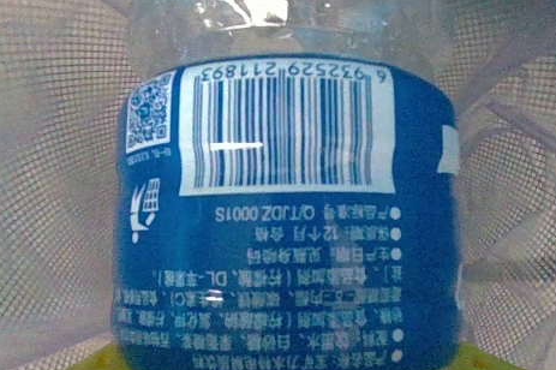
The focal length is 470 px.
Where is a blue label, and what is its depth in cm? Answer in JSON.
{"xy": [287, 256], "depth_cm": 6.7}
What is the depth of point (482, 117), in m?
0.214
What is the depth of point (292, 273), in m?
0.067
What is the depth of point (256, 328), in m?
0.067
